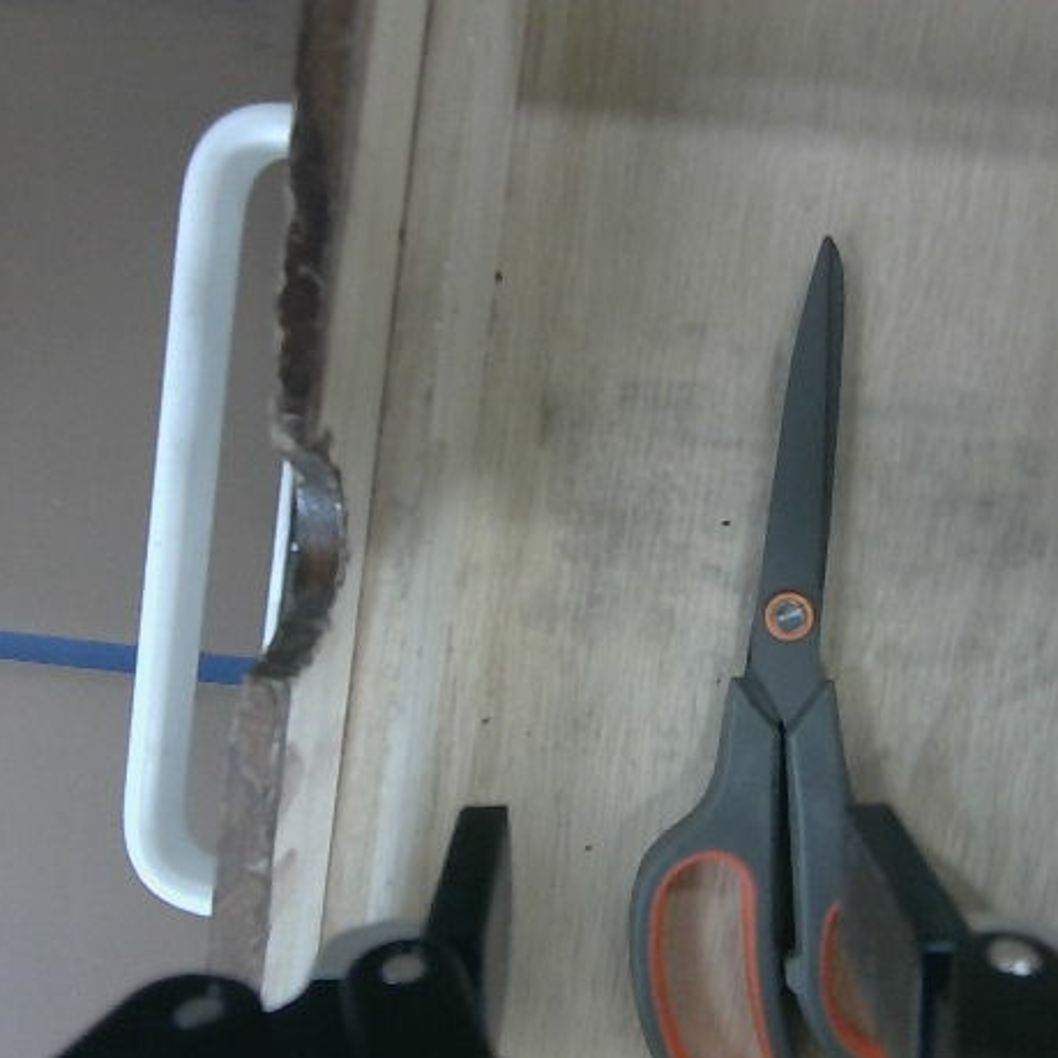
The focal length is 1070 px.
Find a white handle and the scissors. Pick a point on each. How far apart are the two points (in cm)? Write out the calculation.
White handle: at (245, 139), depth ≈ 20.8 cm
Scissors: at (741, 886), depth ≈ 23.0 cm
Offset across the image ≈ 18.3 cm
Depth offset = 23.0 - 20.8 = 2.2 cm
Straight-line distance = sqrt(offset across the image^2 + depth offset^2) = sqrt(18.3^2 + 2.2^2) = 18.4 cm
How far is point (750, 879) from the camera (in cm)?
22.6
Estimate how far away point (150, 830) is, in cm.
21.9
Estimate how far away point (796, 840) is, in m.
0.224
